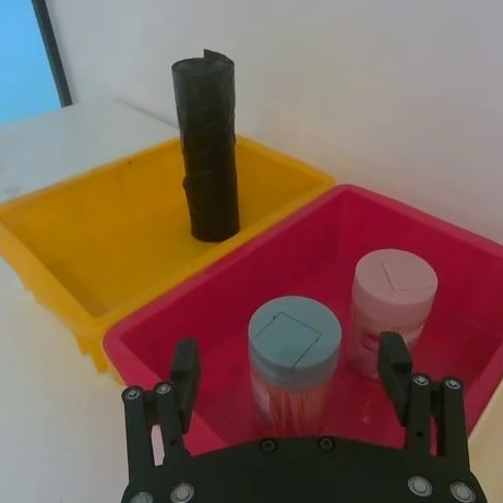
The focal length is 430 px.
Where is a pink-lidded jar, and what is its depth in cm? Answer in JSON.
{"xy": [394, 308], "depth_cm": 24.1}
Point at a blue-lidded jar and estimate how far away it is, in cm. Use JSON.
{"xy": [294, 356], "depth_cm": 20.8}
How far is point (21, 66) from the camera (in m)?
1.034
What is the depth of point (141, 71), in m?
0.598
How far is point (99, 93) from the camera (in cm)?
70.4
